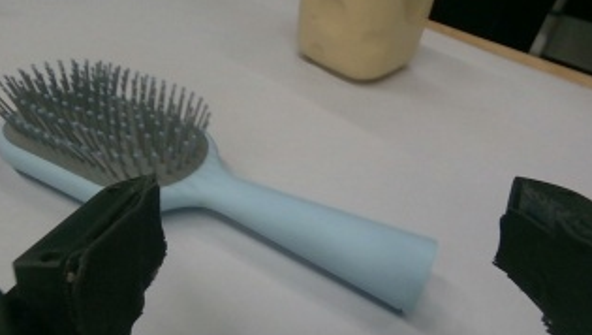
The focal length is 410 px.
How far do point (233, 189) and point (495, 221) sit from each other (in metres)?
0.14

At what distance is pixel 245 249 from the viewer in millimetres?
183

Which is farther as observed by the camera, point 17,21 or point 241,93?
point 17,21

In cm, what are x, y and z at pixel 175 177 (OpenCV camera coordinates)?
(-5.5, 0.5, 18.6)

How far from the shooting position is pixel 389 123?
28.2 cm

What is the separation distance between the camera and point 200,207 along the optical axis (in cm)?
19.9

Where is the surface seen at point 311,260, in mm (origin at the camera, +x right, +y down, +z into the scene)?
(6, 40, 174)

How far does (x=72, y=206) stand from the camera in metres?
0.19

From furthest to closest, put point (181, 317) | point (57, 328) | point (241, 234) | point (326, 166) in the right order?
1. point (326, 166)
2. point (241, 234)
3. point (181, 317)
4. point (57, 328)

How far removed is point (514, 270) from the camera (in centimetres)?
8.5

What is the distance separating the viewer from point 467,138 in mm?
279

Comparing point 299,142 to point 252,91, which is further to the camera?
point 252,91

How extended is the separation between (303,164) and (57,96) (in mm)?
131

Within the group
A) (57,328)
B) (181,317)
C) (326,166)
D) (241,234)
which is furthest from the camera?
(326,166)

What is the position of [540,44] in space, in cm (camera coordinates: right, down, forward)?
(92.6, -46.7, 156.3)

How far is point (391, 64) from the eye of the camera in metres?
0.32

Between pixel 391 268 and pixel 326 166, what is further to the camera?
pixel 326 166

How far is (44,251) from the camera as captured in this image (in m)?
0.06

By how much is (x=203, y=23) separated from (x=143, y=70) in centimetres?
11.0

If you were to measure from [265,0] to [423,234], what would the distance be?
351 millimetres

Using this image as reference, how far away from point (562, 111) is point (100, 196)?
0.35 meters

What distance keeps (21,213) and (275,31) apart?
0.28 m

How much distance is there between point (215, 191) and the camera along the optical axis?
0.605 ft
